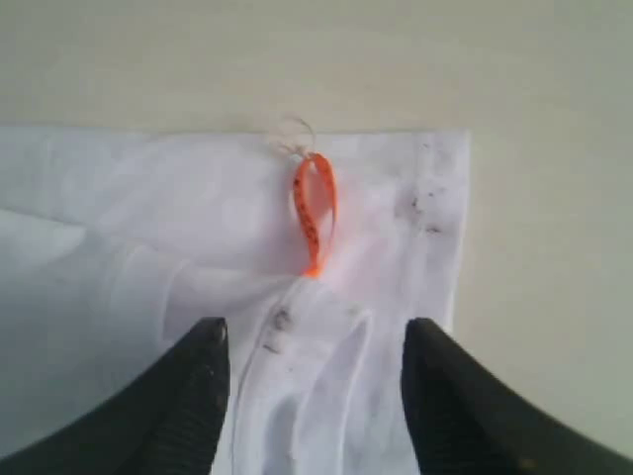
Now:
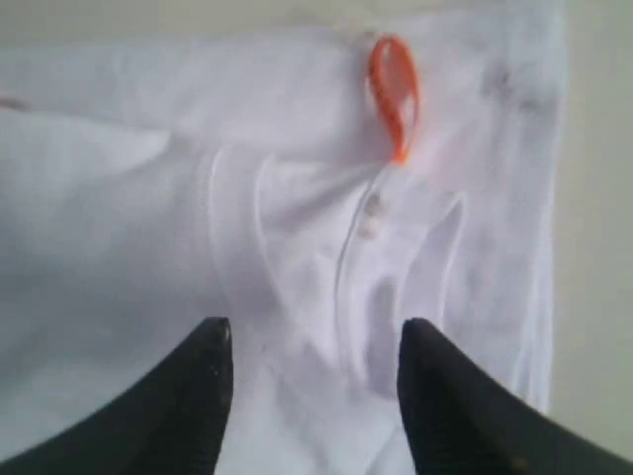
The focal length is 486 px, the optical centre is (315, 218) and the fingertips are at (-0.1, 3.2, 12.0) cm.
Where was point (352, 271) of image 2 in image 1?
[255, 387]
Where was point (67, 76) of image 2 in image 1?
out of view
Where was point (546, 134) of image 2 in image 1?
[449, 256]
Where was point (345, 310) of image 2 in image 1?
[245, 430]
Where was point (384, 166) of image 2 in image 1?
[296, 280]
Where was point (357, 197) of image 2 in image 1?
[267, 309]
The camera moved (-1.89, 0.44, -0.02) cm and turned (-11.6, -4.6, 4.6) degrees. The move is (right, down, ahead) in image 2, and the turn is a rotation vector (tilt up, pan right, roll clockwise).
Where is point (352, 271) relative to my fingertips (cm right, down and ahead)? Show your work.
Match in image 1: (255, 387)
Lens distortion: small
With the camera's turn undone = (255, 387) rotated by (11.6, 4.6, -4.6) degrees = (305, 285)
Disparity in x = 305 - 352 = -47 px
Pixels from centre = 305 - 315 = -10 px
Depth = (focal length · move right - pixels from centre · move ahead) / disparity = (486 · (-1.89) - (-10) · (-0.02)) / (-47) = (-918.54 - 0.2) / (-47) = -918.74 / (-47) = 19.5 cm
Right of the camera = (x - centre x) · depth / focal length = (352 - 315) · 19.5 / 486 = 1.5 cm
Down from the camera = (y - centre y) · depth / focal length = (271 - 218) · 19.5 / 486 = 2.1 cm
From the fingertips = (right, down, depth) - fingertips = (1.5, 2.1, 19.5) - (-0.1, 3.2, 12.0) = (1.6, -1.1, 7.5) cm
Between the fingers? no
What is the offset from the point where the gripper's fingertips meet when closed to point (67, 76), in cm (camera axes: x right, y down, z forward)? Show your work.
Match in image 1: out of view, so can't triangulate
Depth ≈ 24.4 cm
Right of the camera ≈ -12.3 cm
Down from the camera ≈ -7.0 cm
From the fingertips = (right, down, depth) - fingertips = (-12.3, -7.0, 24.4) - (-0.1, 3.2, 12.0) = (-12.2, -10.2, 12.4) cm
Between the fingers? no
